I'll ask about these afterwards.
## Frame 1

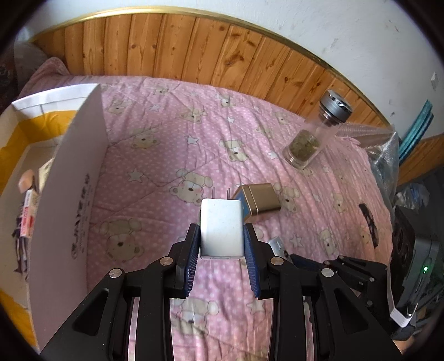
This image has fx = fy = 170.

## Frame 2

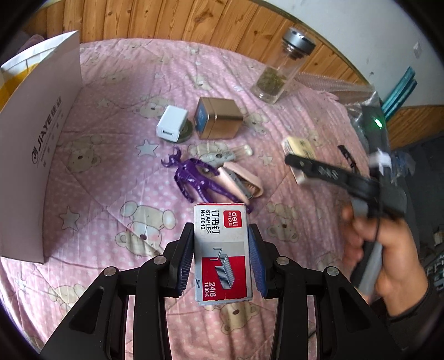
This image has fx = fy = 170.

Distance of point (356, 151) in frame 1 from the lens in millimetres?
about 559 millimetres

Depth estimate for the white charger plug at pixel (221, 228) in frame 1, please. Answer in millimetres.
about 113 millimetres

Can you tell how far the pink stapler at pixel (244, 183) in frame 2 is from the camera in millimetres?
about 205 millimetres

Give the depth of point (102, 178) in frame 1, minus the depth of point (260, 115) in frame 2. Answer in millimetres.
-92 millimetres

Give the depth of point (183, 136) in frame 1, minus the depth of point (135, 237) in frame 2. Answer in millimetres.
158 millimetres

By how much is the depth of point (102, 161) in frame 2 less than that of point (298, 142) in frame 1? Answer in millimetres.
171 millimetres

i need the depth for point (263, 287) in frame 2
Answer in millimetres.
about 70 millimetres

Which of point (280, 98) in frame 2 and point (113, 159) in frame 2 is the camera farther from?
point (280, 98) in frame 2

